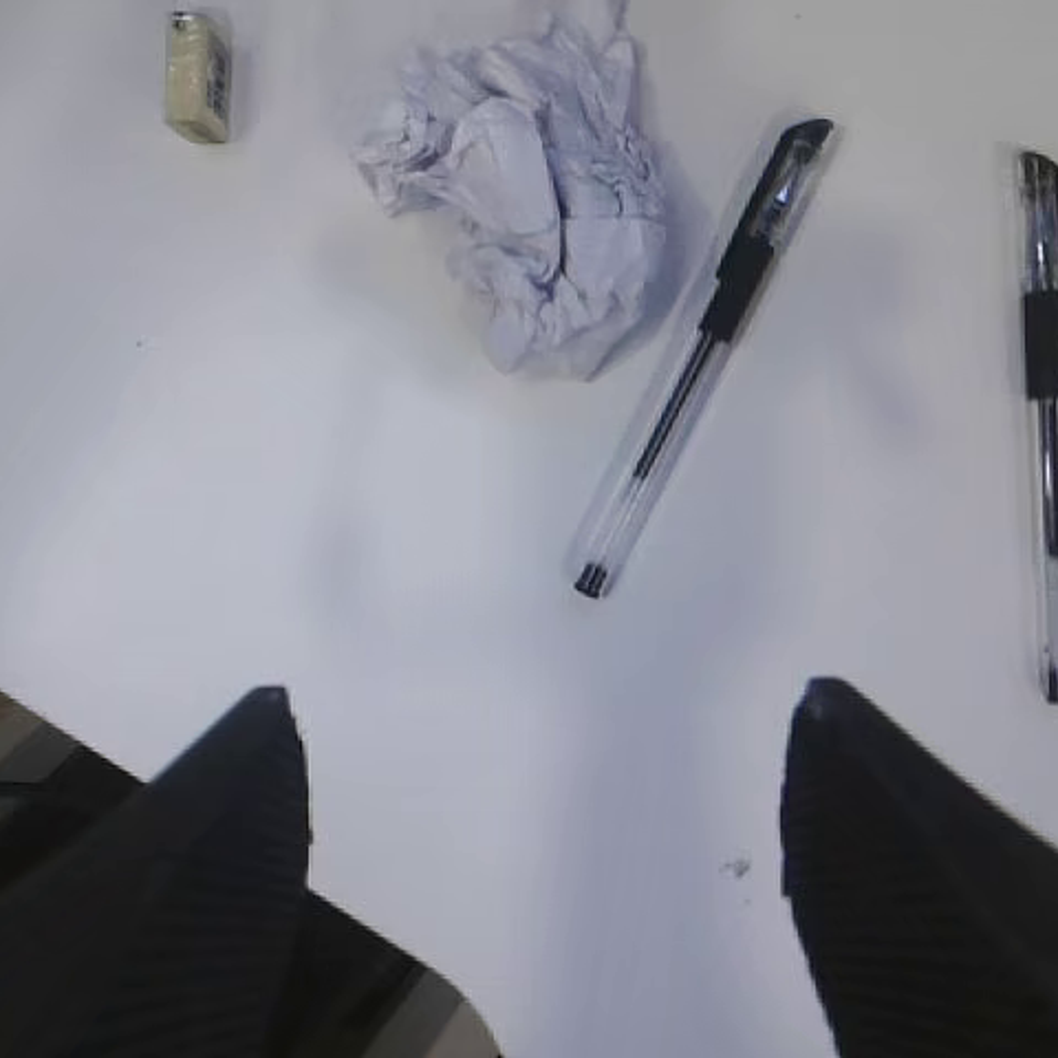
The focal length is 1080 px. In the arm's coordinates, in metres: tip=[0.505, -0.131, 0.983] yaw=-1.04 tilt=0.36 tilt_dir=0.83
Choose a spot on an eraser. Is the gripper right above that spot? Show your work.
Eraser: pixel (197, 76)
Going straight down, the gripper lands at: (598, 518)
Error right in the image ≈ -0.116 m
Error up in the image ≈ 0.130 m
Image right, in the arm's axes = (cos(yaw), sin(yaw)) = (cos(-1.04), sin(-1.04)) = (0.506, -0.862)
Image up, in the arm's axes = (-sin(yaw), cos(yaw)) = (0.862, 0.506)
Move = error right · image right + error up · image up = -0.116 · (0.506, -0.862) + 0.130 · (0.862, 0.506) = (0.053, 0.166) m
Target = tip + move = (0.505, -0.131) + (0.053, 0.166) = (0.558, 0.035) m
Length of the move = √(0.053² + 0.166²) = 0.174 m
Lined up (within 0.02 m)? 0.174 ≥ 0.02, so no
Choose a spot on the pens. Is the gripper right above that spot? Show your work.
Pens: pixel (704, 364)
Going straight down, the gripper lands at: (598, 518)
Error right in the image ≈ 0.031 m
Error up in the image ≈ 0.045 m
Image right, in the arm's axes = (cos(yaw), sin(yaw)) = (cos(-1.04), sin(-1.04)) = (0.506, -0.862)
Image up, in the arm's axes = (-sin(yaw), cos(yaw)) = (0.862, 0.506)
Move = error right · image right + error up · image up = 0.031 · (0.506, -0.862) + 0.045 · (0.862, 0.506) = (0.054, -0.004) m
Target = tip + move = (0.505, -0.131) + (0.054, -0.004) = (0.559, -0.135) m
Length of the move = √(0.054² + (-0.004)²) = 0.054 m
Lined up (within 0.02 m)? 0.054 ≥ 0.02, so no
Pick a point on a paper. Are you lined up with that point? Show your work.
Paper: pixel (532, 188)
Going straight down, the gripper lands at: (598, 518)
Error right in the image ≈ -0.015 m
Error up in the image ≈ 0.090 m
Image right, in the arm's axes = (cos(yaw), sin(yaw)) = (cos(-1.04), sin(-1.04)) = (0.506, -0.862)
Image up, in the arm's axes = (-sin(yaw), cos(yaw)) = (0.862, 0.506)
Move = error right · image right + error up · image up = -0.015 · (0.506, -0.862) + 0.090 · (0.862, 0.506) = (0.070, 0.058) m
Target = tip + move = (0.505, -0.131) + (0.070, 0.058) = (0.575, -0.073) m
Length of the move = √(0.070² + 0.058²) = 0.091 m
Lined up (within 0.02 m)? 0.091 ≥ 0.02, so no
